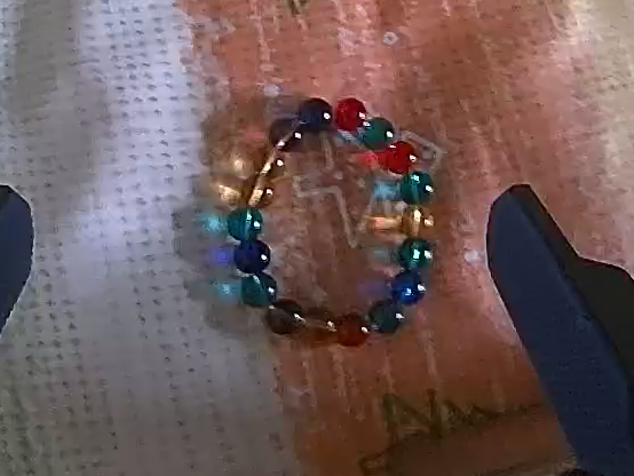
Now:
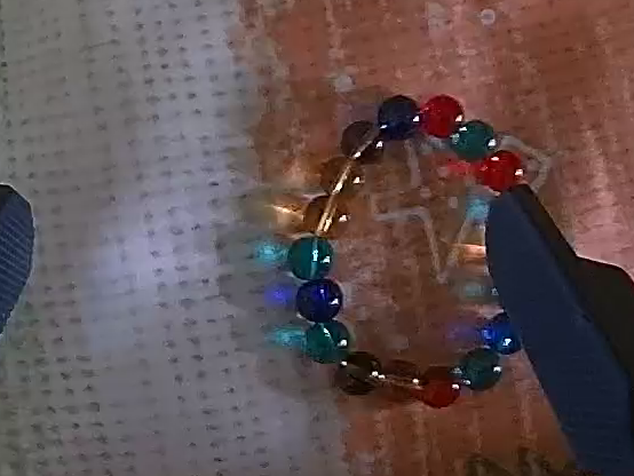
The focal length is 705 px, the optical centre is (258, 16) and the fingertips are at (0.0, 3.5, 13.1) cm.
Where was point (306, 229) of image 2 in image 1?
[242, 202]
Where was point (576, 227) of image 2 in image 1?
[468, 204]
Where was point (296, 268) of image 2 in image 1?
[235, 232]
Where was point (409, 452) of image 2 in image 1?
[331, 388]
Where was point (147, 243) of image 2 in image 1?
[117, 210]
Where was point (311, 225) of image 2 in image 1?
[246, 199]
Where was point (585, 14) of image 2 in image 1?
[472, 33]
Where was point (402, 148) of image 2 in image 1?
[318, 139]
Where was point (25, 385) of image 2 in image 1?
[21, 323]
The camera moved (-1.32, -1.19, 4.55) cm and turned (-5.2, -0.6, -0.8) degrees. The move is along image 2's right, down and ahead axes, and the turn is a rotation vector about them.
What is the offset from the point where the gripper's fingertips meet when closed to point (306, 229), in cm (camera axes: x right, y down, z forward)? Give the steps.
Same point in image 1: (242, 202)
Lens distortion: small
Without the rotation = (242, 202) rotated by (5.2, 0.6, 0.8) degrees = (248, 135)
Parallax in y = 135 - 229 = -94 px
Pixels from centre = 135 - 16 = 119 px
Depth = (focal length × move down - pixels from centre × move ahead) / parallax = (705 × (-1.19) - 119 × 4.55) / (-94) = (-838.95 - 541.45) / (-94) = -1380.4 / (-94) = 14.7 cm
Right of the camera ≈ 1.0 cm
Down from the camera ≈ 4.6 cm
From the fingertips = (right, down, depth) - fingertips = (1.0, 4.6, 14.7) - (0.0, 3.5, 13.1) = (1.0, 1.1, 1.6) cm
Between the fingers? maybe
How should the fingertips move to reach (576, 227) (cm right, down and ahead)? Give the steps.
Same point in image 1: (468, 204)
Lens distortion: too large to triangulate
Estimated depth ≈ 14.4 cm
Right of the camera ≈ 7.3 cm
Down from the camera ≈ 4.8 cm
From the fingertips = (right, down, depth) - fingertips = (7.3, 4.8, 14.4) - (0.0, 3.5, 13.1) = (7.3, 1.3, 1.3) cm
Between the fingers? no
